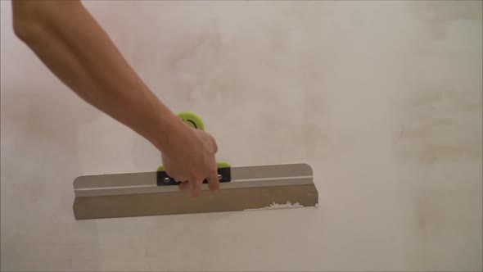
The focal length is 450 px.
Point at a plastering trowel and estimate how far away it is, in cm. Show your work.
Position in the image: (208, 201)
Edges: (75, 197), (313, 183)
Apparent span = √((313 − 75)² + (197 − 183)²) = 238 px
True span ≈ 40.0 cm
Distance = focal length × true span / apparent span = 450 × 40.0 / 238 = 75.6 cm
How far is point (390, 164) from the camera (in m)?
0.77
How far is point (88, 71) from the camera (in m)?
0.45
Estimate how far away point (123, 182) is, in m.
0.76
